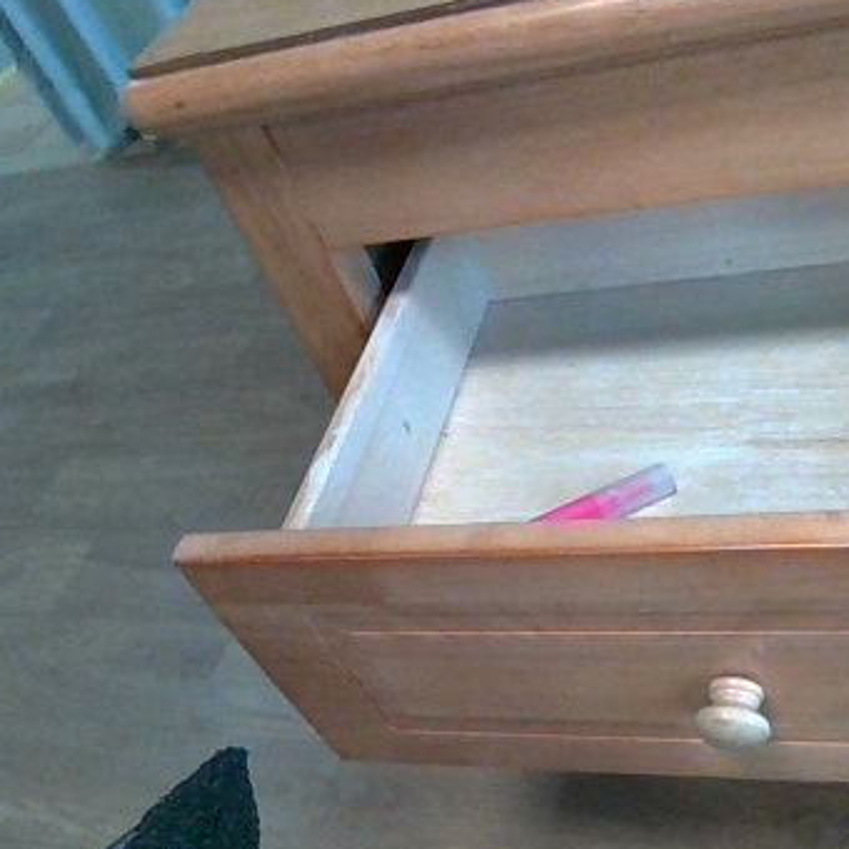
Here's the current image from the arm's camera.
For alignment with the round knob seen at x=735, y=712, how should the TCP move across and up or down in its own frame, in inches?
You'd move 2 inches right and 5 inches down.
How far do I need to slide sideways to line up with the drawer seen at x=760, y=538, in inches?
2 inches right, approximately.
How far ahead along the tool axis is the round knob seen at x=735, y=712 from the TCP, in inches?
Roughly 7 inches.
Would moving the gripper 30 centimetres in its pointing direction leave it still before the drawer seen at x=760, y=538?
no
